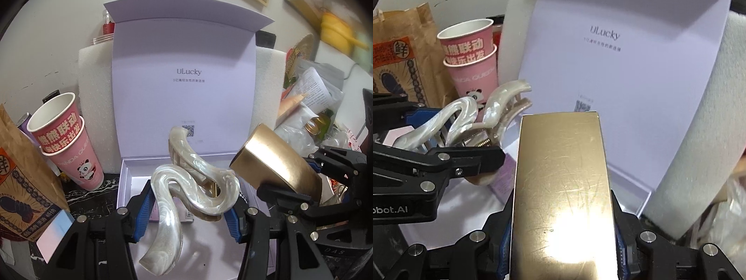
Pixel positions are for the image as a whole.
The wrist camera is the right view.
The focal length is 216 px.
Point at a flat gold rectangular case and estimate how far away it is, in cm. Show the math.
Location: (564, 207)
Edges: (512, 211), (612, 209)
Size in pixels = sqrt((612 - 512)**2 + (211 - 209)**2) = 100 px
True size ~ 4.4 cm
Depth = focal length * true size / size in pixels = 216 * 4.4 / 100 = 9.5 cm
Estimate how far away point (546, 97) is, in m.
0.269
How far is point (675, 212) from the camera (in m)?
0.207
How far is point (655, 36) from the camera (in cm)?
17.4
